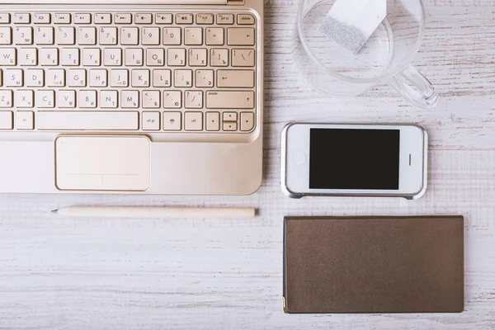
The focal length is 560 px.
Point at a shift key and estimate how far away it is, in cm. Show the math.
Pixel: (229, 100)
Opposite edges: (206, 99), (253, 100)
Span in pixels = √((253 − 206)² + (100 − 99)²) = 47 px
Real span ≈ 3.8 cm
Distance from the camera = focal length × real span ÷ span in pixels = 560 × 3.8 ÷ 47 = 45.3 cm
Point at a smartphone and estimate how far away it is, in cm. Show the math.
Pixel: (353, 159)
Opposite edges: (282, 159), (426, 161)
Span in pixels = √((426 − 282)² + (161 − 159)²) = 144 px
Real span ≈ 12.1 cm
Distance from the camera = focal length × real span ÷ span in pixels = 560 × 12.1 ÷ 144 = 47.1 cm
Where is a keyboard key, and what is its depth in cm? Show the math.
Pixel: (87, 120)
Opposite edges: (36, 120), (139, 121)
Span in pixels = √((139 − 36)² + (121 − 120)²) = 103 px
Real span ≈ 8.3 cm
Distance from the camera = focal length × real span ÷ span in pixels = 560 × 8.3 ÷ 103 = 45.1 cm
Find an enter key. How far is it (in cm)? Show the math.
Pixel: (235, 78)
Opposite edges: (217, 78), (253, 79)
Span in pixels = √((253 − 217)² + (79 − 78)²) = 36 px
Real span ≈ 2.9 cm
Distance from the camera = focal length × real span ÷ span in pixels = 560 × 2.9 ÷ 36 = 45.1 cm
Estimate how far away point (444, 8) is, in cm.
47.8
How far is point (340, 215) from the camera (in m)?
0.482
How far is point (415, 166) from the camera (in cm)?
47.6
